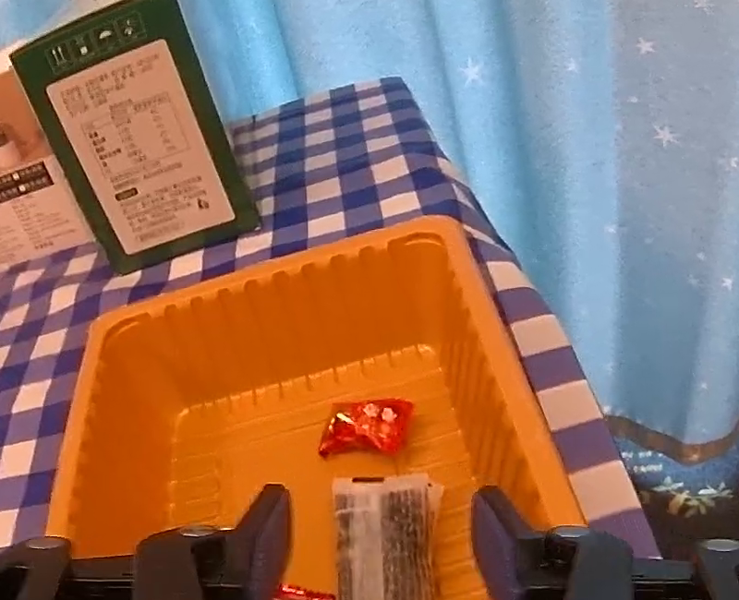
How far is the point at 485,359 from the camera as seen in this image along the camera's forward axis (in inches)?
11.43

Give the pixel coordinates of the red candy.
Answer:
(367,425)

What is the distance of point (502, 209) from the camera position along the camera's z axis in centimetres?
89.4

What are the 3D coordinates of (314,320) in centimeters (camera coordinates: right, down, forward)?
(-3.0, 1.1, 38.4)

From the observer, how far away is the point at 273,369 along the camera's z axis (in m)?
0.393

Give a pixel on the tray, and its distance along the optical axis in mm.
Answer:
[125,381], 366 mm

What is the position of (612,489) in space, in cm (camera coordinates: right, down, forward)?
(10.9, 8.4, 29.0)

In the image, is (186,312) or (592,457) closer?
(592,457)

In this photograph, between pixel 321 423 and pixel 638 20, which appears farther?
pixel 638 20

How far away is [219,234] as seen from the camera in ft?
1.727

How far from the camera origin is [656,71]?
693mm

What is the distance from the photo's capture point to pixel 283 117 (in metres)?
0.703

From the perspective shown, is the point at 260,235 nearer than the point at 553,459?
No

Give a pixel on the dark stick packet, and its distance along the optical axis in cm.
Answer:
(388,552), 27.1 cm

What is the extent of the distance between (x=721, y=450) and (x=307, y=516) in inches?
39.18

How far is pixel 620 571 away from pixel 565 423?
0.256 m

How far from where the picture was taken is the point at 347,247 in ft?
1.227

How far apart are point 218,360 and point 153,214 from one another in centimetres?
17.4

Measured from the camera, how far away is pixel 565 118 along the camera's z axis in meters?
0.763

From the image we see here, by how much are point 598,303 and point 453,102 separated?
1.158 ft
